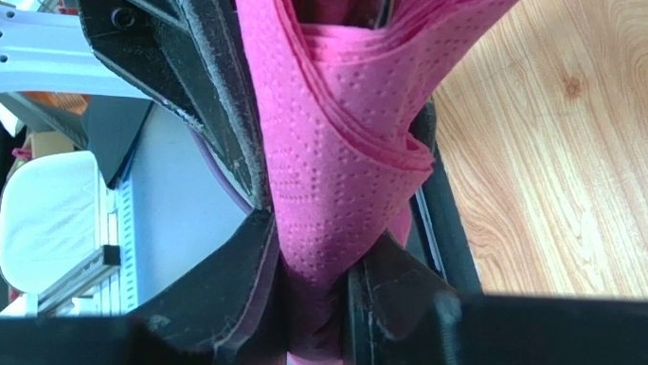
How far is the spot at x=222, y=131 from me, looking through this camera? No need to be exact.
14 cm.
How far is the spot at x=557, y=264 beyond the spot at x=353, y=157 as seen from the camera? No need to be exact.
33 cm.
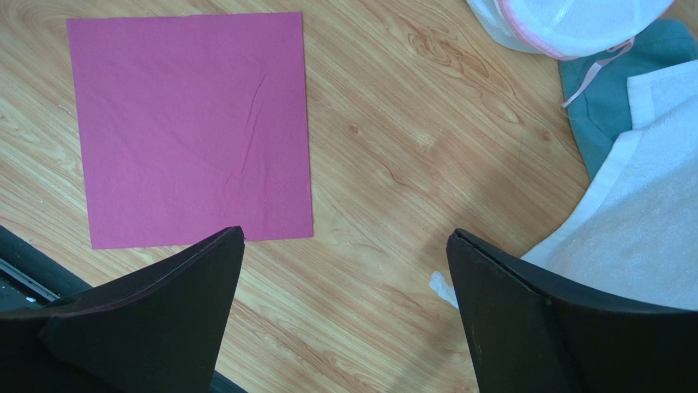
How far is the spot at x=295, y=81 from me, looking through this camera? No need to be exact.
31 cm.
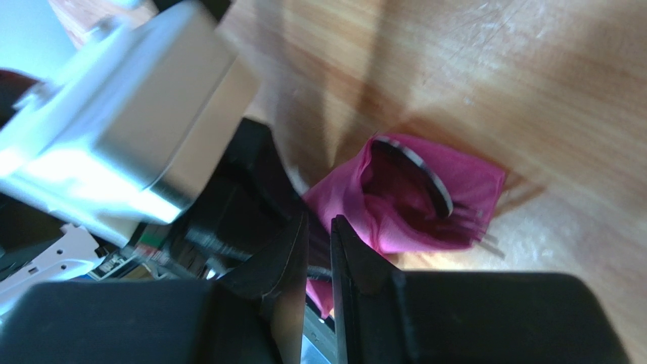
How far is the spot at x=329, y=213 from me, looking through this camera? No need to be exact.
16 cm.
